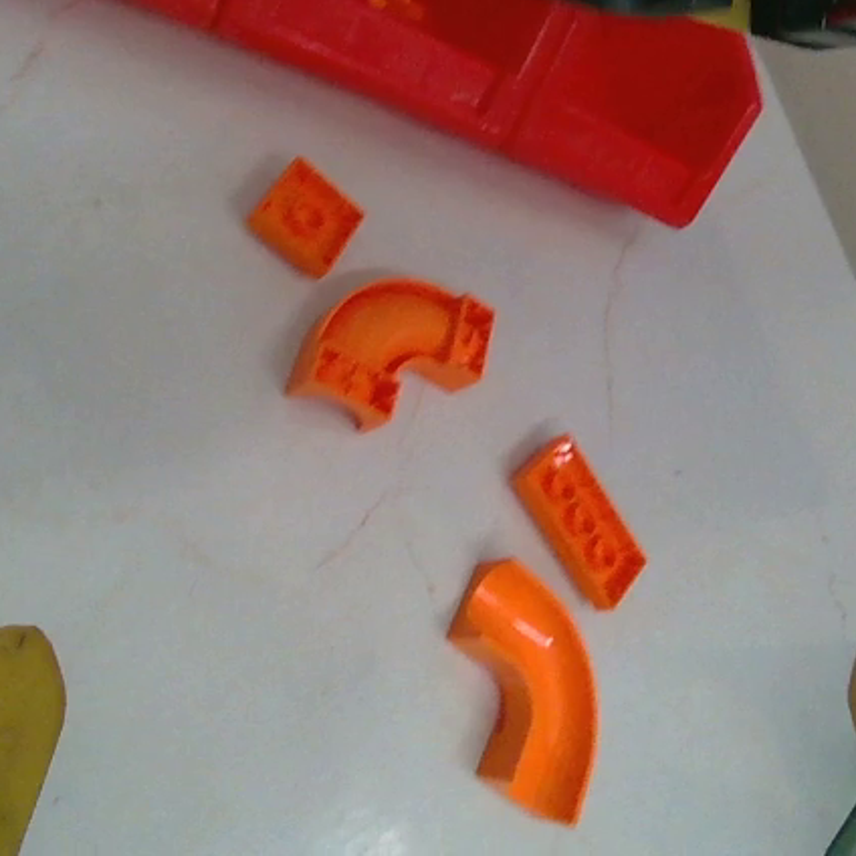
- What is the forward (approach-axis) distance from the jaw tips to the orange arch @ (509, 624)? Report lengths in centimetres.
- 13.7 cm
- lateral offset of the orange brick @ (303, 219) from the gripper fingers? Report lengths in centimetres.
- 5.1 cm to the left
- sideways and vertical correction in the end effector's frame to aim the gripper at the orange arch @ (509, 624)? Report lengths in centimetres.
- 2.1 cm to the right and 12.3 cm down
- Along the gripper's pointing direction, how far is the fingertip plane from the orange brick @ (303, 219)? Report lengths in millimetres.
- 202 mm
